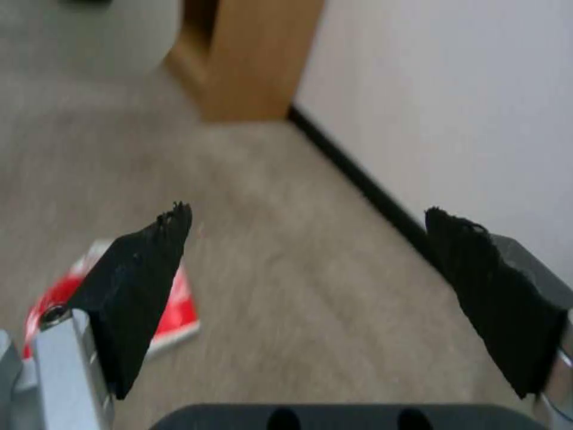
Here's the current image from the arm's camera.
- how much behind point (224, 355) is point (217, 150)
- 12.6in
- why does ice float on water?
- Ice is less dense than liquid water because water expands as it freezes.
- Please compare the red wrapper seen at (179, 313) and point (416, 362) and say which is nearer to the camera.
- The red wrapper seen at (179, 313)
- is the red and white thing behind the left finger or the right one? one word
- Left
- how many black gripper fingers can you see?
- There are two black gripper fingers in view.
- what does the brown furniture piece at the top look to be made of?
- It looks like it's made of wood or a wood-look board.
